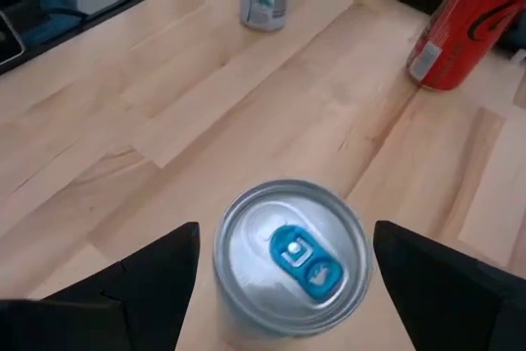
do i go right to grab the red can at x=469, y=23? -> Yes
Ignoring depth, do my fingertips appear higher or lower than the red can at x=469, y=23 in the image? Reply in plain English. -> The fingertips are lower in the image.
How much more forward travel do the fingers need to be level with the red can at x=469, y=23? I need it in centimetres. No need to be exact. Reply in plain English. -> Along the tool axis, the red can at x=469, y=23 sits beyond the tool tip by 22 centimetres.
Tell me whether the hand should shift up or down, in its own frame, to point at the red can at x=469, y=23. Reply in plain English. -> In gripper coordinates, pointing straight at the red can at x=469, y=23 requires the gripper to move up.
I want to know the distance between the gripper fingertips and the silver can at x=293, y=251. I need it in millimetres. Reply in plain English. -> The gap from the gripper tips to the silver can at x=293, y=251 is around 8 millimetres.
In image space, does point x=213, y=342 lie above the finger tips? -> No.
